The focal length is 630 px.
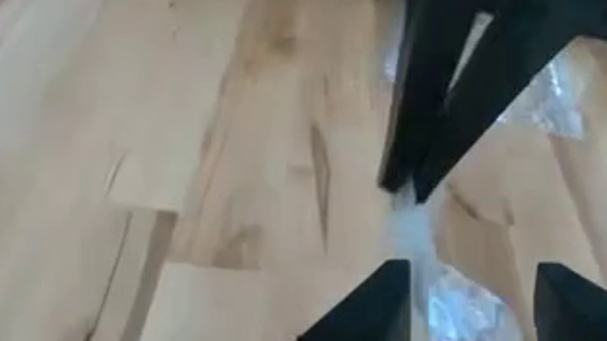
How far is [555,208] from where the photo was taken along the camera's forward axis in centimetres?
36.2

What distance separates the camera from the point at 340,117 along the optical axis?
39.9cm

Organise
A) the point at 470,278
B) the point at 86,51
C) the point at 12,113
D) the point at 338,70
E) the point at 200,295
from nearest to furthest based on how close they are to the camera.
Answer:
the point at 200,295
the point at 470,278
the point at 12,113
the point at 86,51
the point at 338,70

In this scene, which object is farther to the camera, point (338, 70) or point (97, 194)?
point (338, 70)

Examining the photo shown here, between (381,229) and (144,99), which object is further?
(144,99)

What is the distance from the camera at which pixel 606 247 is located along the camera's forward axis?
13.44 inches

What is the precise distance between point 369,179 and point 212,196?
0.287 feet

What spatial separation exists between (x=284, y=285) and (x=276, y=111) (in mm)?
137

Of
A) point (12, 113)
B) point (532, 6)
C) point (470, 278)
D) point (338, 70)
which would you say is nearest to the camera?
point (532, 6)

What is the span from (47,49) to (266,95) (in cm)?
12.9

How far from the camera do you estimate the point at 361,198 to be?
34.2 cm

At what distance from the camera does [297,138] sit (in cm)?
37.5

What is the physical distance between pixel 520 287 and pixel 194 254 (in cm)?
16.0

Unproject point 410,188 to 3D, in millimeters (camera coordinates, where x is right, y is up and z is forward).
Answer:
(24, -4, 138)

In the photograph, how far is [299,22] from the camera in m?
0.49

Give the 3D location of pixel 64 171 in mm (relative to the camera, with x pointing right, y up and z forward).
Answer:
(-112, -1, 325)

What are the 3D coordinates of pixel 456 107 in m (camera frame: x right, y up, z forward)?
(0.033, 0.013, 0.131)

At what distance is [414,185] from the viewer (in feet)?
0.45

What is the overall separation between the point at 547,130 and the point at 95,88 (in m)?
0.29

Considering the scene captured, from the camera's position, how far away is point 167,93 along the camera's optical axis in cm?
38.9

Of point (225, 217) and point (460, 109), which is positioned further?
point (225, 217)

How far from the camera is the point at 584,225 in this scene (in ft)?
1.16
